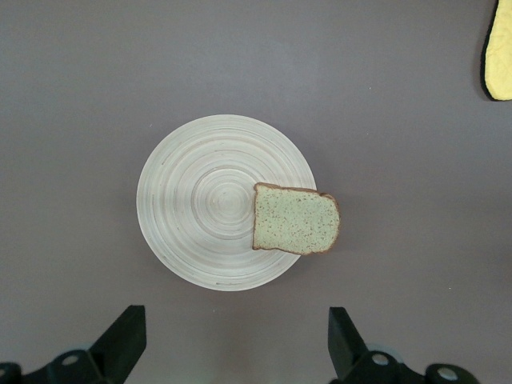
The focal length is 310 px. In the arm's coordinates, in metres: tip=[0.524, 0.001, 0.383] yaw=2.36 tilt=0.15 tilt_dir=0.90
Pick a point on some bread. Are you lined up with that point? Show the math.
Bread: at (298, 222)
Spot straight below the gripper: (248, 180)
Gap right in the picture ≈ 0.079 m
Gap up in the picture ≈ -0.063 m
Picture right, in the arm's axes = (cos(yaw), sin(yaw)) = (cos(2.36), sin(2.36)) = (-0.710, 0.704)
Picture up, in the arm's axes = (-sin(yaw), cos(yaw)) = (-0.704, -0.710)
Move = gap right * picture right + gap up * picture up = 0.079 * (-0.710, 0.704) + (-0.063) * (-0.704, -0.710) = (-0.012, 0.100) m
New position = tip + move = (0.524, 0.001) + (-0.012, 0.100) = (0.512, 0.101) m
Distance to move = sqrt((-0.012)^2 + 0.100^2) = 0.101 m
Lined up (within 0.02 m)? 0.101 >= 0.02, so no
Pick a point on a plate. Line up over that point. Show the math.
Plate: at (200, 175)
Spot straight below the gripper: (248, 180)
Gap right in the picture ≈ -0.081 m
Gap up in the picture ≈ 0.011 m
Picture right, in the arm's axes = (cos(yaw), sin(yaw)) = (cos(2.36), sin(2.36)) = (-0.710, 0.704)
Picture up, in the arm's axes = (-sin(yaw), cos(yaw)) = (-0.704, -0.710)
Move = gap right * picture right + gap up * picture up = -0.081 * (-0.710, 0.704) + 0.011 * (-0.704, -0.710) = (0.050, -0.065) m
New position = tip + move = (0.524, 0.001) + (0.050, -0.065) = (0.574, -0.064) m
Distance to move = sqrt(0.050^2 + (-0.065)^2) = 0.082 m
Lined up already (within 0.02 m)? 0.082 >= 0.02, so no
